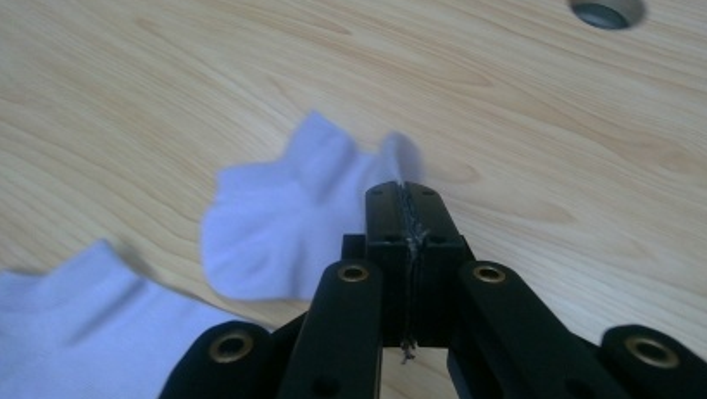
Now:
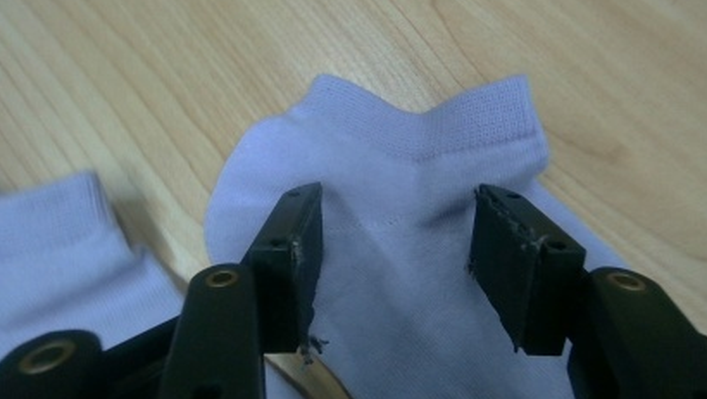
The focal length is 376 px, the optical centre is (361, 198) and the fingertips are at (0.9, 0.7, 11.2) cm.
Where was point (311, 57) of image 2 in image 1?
[218, 143]
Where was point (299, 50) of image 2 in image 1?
[209, 141]
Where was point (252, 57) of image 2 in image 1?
[183, 153]
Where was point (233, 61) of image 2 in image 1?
[172, 159]
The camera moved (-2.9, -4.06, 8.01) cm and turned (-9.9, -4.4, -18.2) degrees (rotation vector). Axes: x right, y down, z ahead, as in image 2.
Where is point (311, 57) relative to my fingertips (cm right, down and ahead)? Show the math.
Match in image 1: (218, 143)
Lens distortion: small
With the camera's turn undone = (218, 143) rotated by (9.9, 4.4, 18.2) degrees = (279, 38)
Parallax in x = 279 - 311 = -32 px
Pixels from centre = 279 - 361 = -82 px
Depth = (focal length * move right - pixels from centre * move ahead) / parallax = (376 * (-2.9) - (-82) * 8.01) / (-32) = (-1090.4 - (-656.82)) / (-32) = -433.58 / (-32) = 13.5 cm
Right of the camera = (x - centre x) * depth / focal length = (311 - 361) * 13.5 / 376 = -1.8 cm
Down from the camera = (y - centre y) * depth / focal length = (57 - 198) * 13.5 / 376 = -5.1 cm
Offset = (right, down, depth) - fingertips = (-1.8, -5.1, 13.5) - (0.9, 0.7, 11.2) = (-2.7, -5.8, 2.3) cm
Between the fingers? no
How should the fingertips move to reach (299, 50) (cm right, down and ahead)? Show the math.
Match in image 1: (209, 141)
Lens distortion: small
With the camera's turn undone = (209, 141) rotated by (9.9, 4.4, 18.2) degrees = (270, 33)
Parallax in x = 270 - 299 = -29 px
Pixels from centre = 270 - 361 = -91 px
Depth = (focal length * move right - pixels from centre * move ahead) / parallax = (376 * (-2.9) - (-91) * 8.01) / (-29) = (-1090.4 - (-728.91)) / (-29) = -361.49 / (-29) = 12.5 cm
Right of the camera = (x - centre x) * depth / focal length = (299 - 361) * 12.5 / 376 = -2.1 cm
Down from the camera = (y - centre y) * depth / focal length = (50 - 198) * 12.5 / 376 = -4.9 cm
Offset = (right, down, depth) - fingertips = (-2.1, -4.9, 12.5) - (0.9, 0.7, 11.2) = (-3.0, -5.6, 1.3) cm
Between the fingers? no
